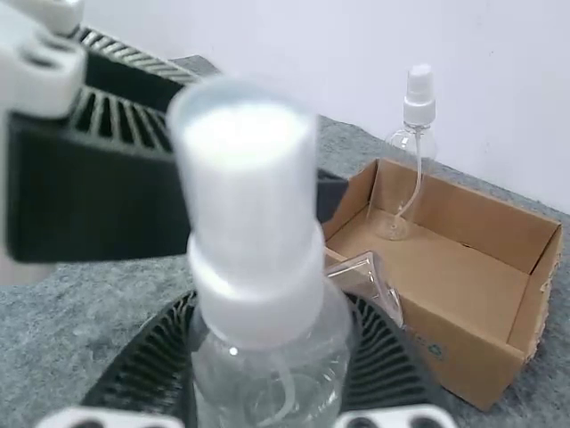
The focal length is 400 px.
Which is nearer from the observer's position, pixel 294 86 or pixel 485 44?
pixel 485 44

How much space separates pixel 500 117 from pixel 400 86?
14.2 cm

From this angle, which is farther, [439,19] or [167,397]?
[439,19]

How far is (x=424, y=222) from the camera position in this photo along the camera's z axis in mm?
427

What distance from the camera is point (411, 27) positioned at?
1.688 ft

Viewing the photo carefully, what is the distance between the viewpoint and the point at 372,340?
101mm

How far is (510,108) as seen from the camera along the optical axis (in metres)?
0.477

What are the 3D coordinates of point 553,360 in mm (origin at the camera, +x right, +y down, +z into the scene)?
(195, 109, 301)

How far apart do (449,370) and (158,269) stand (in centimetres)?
24.8

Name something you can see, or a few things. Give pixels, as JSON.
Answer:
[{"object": "capped bottle", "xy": [254, 259]}]

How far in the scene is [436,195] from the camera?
393 mm

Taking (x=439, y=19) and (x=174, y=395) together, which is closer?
(x=174, y=395)

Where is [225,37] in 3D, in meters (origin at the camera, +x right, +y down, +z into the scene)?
(-0.126, -0.331, 0.751)

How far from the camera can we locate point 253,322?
0.096 meters

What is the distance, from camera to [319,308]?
0.348 feet

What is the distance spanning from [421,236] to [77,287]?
0.332 m

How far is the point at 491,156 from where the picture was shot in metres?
0.516

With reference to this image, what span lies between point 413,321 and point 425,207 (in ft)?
0.553
